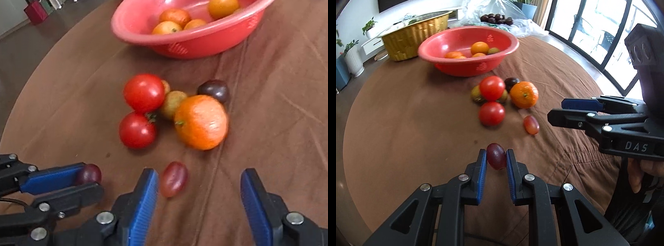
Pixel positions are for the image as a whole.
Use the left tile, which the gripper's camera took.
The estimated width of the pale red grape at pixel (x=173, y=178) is 0.7 inches.
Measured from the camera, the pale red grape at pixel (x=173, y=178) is 6.2 inches away.
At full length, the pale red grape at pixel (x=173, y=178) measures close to 1.1 inches.
